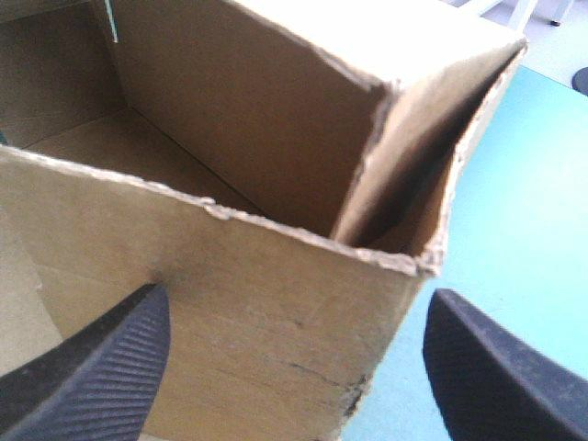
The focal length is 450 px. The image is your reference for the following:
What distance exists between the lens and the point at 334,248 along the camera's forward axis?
0.095m

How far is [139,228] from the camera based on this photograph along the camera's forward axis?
11.2cm

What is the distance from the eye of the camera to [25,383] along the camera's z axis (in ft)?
0.239

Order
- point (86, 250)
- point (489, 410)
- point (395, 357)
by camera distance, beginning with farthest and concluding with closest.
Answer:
point (395, 357) → point (86, 250) → point (489, 410)

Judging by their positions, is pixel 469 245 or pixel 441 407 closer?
pixel 441 407

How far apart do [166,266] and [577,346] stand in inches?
11.03

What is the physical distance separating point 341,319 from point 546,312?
251mm

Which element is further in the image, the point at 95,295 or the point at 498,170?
the point at 498,170

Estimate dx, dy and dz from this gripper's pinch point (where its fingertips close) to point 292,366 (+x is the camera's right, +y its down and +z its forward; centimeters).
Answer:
(-0.1, 1.5, 0.7)

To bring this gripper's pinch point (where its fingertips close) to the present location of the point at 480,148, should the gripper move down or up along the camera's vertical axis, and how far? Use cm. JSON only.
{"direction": "up", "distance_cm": 7.8}

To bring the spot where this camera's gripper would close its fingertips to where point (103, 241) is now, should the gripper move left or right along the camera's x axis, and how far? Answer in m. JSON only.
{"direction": "left", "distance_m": 0.052}

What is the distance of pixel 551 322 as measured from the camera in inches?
11.69

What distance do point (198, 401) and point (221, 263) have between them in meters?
0.084

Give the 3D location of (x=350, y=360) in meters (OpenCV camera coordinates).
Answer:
(0.015, 0.042, 0.118)

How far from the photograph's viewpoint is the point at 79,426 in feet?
0.245

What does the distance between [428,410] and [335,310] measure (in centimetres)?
18.1

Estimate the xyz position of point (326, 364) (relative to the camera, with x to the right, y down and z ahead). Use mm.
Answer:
(9, 44, 122)

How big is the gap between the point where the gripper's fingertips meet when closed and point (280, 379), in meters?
0.026

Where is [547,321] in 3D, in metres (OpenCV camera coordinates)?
(0.164, 0.079, 0.297)

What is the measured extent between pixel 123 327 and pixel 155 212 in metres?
0.026

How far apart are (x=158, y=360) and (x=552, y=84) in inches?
20.58

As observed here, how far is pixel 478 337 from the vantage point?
0.093m

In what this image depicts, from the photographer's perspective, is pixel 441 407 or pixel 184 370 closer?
pixel 441 407

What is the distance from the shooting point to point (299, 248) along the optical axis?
0.321 ft

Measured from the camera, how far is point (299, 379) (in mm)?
132

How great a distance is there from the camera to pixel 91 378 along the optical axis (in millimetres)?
79

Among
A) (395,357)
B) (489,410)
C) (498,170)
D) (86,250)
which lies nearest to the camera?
(489,410)
